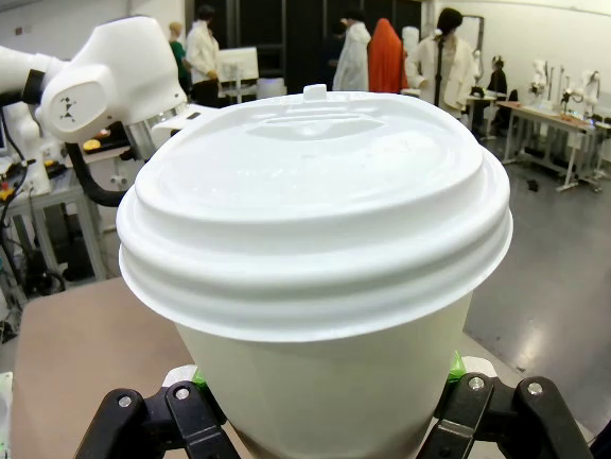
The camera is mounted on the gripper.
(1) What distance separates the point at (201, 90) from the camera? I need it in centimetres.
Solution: 403.1 centimetres
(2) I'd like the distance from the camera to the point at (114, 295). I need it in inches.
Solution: 30.6 inches
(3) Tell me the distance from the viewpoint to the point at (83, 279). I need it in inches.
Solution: 83.8 inches
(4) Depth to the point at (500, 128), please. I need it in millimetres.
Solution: 5098 millimetres
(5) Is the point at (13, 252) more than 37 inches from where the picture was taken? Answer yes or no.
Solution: yes
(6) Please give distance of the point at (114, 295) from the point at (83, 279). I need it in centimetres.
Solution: 166.9 centimetres
